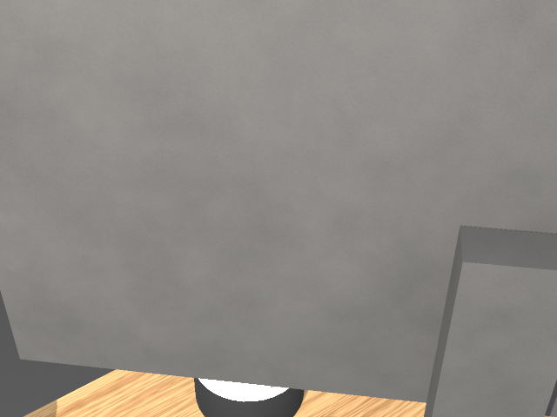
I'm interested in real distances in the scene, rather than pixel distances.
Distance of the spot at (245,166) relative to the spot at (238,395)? about 10.5 inches
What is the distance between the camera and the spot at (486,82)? about 12.7 inches
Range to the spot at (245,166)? about 14.3 inches
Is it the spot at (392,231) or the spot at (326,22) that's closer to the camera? the spot at (326,22)
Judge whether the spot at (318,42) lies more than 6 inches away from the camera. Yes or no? yes
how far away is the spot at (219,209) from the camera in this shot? about 15.0 inches
